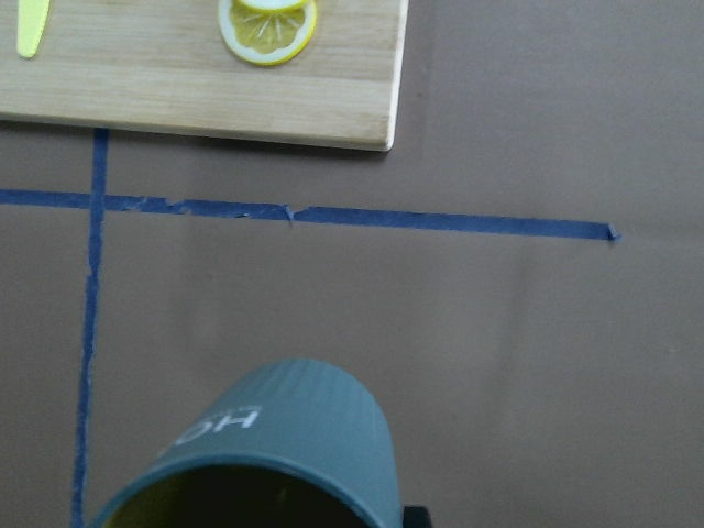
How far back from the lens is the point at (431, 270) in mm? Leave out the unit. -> 301
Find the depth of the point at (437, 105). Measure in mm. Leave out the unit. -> 300
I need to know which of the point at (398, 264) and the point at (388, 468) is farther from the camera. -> point at (398, 264)
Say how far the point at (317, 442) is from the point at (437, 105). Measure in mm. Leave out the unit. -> 231
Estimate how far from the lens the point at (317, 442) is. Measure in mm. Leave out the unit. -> 123
